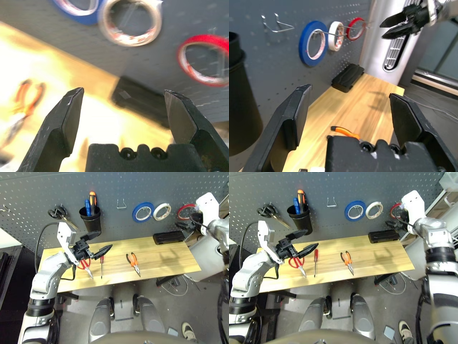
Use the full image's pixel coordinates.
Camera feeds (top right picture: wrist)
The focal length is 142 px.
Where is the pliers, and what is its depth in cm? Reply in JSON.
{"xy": [345, 131], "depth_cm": 42.5}
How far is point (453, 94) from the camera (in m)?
1.76
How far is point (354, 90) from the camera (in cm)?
62.0
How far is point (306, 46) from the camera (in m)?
0.33
